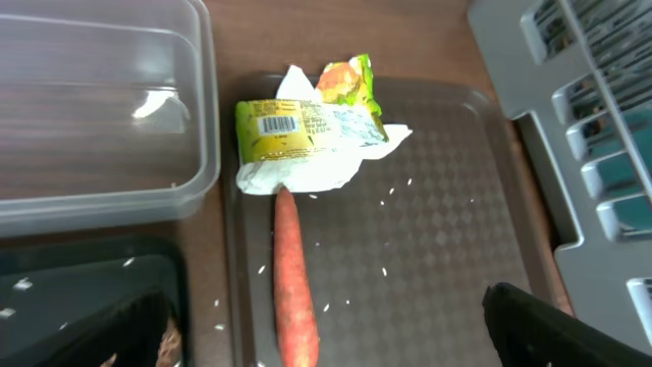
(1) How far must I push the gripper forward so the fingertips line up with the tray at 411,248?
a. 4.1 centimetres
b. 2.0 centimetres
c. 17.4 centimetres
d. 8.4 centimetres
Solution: c
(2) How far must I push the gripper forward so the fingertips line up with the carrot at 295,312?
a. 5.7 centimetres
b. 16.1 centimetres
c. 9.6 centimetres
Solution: c
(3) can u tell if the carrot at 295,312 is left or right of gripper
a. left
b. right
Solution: a
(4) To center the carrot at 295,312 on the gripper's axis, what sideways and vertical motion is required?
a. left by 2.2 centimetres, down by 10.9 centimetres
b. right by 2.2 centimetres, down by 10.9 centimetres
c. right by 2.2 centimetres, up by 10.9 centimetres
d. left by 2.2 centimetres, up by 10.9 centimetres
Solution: a
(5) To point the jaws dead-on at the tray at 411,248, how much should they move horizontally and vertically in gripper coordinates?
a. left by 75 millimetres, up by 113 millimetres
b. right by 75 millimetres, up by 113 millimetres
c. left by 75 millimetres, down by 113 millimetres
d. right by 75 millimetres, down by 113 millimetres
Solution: d
